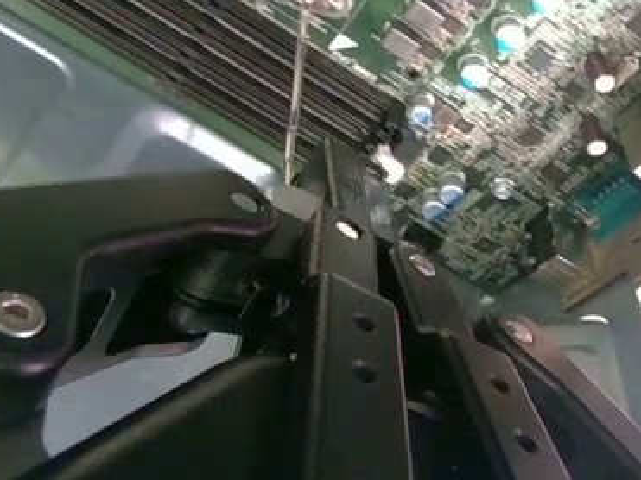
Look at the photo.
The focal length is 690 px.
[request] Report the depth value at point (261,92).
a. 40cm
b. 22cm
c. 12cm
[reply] b
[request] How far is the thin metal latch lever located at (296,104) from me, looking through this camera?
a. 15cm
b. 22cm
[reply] b
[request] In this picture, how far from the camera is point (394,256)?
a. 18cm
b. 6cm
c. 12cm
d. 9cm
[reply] c
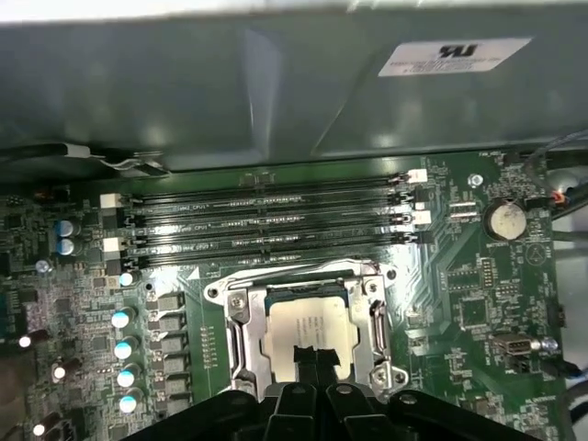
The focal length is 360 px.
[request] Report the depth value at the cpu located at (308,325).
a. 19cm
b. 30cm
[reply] a
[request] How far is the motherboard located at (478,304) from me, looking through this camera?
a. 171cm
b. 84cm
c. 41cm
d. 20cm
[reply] d
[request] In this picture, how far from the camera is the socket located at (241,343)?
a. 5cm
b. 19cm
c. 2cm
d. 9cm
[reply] b
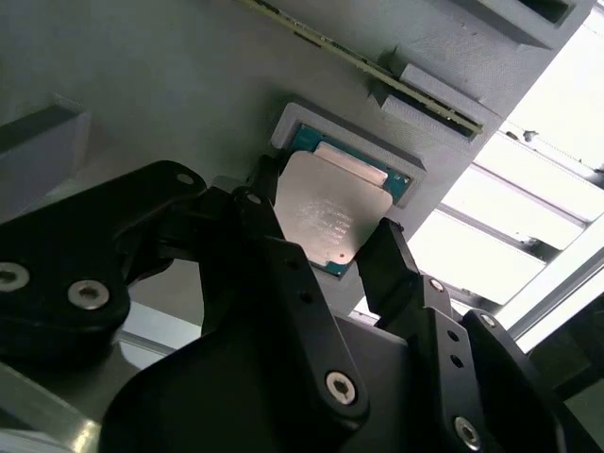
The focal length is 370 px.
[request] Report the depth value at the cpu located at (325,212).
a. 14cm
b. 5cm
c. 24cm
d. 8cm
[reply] a
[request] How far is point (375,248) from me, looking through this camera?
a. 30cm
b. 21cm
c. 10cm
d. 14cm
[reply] d
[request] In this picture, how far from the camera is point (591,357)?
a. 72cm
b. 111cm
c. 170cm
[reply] b
